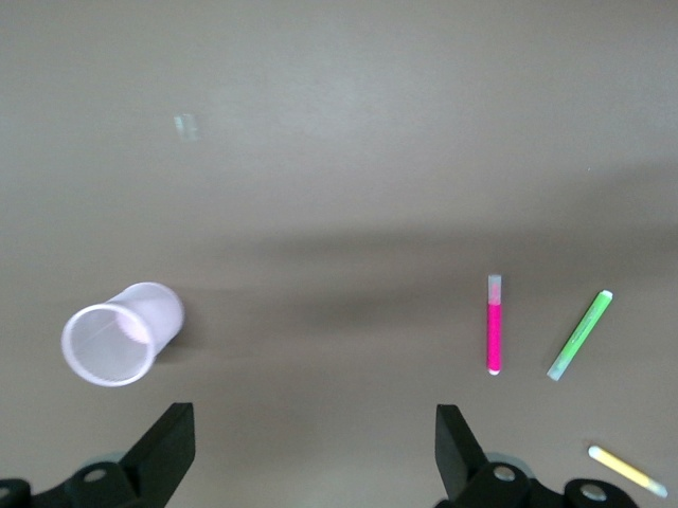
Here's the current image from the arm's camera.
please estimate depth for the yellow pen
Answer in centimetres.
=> 56.4
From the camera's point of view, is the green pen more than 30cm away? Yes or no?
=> yes
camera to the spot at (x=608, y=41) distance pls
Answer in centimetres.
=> 44.7
